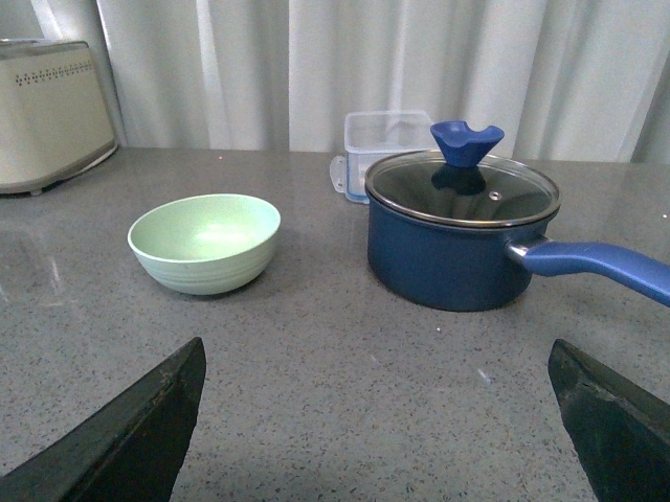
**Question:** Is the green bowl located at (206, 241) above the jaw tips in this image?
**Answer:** yes

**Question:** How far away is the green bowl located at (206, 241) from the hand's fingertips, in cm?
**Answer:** about 35.8 cm

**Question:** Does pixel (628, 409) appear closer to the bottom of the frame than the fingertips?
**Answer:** yes

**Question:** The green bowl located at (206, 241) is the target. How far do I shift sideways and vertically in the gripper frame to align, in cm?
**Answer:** 14.1 cm to the left, then 13.1 cm down

